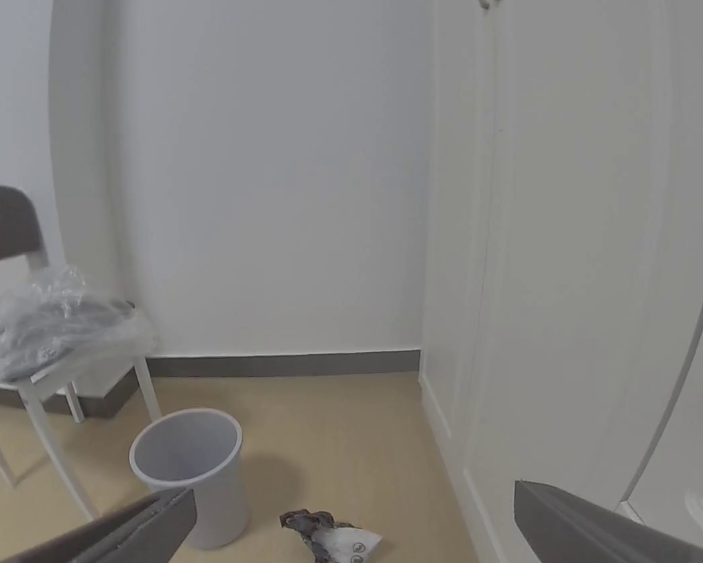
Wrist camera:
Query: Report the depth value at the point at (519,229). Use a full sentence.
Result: The distance from the camera to the point at (519,229) is 18.1 inches.
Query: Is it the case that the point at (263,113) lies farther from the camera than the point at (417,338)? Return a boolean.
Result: False
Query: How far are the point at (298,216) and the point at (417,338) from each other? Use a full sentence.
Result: distance from the point at (298,216) to the point at (417,338) is roughly 24.2 inches
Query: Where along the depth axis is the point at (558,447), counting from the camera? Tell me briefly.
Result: The point at (558,447) is at a depth of 13.7 inches.
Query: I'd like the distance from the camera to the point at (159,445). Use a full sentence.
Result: The z-distance from the camera to the point at (159,445) is 25.0 inches.
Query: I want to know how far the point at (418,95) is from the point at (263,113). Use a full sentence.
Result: The straight-line distance between the point at (418,95) and the point at (263,113) is 19.4 inches.
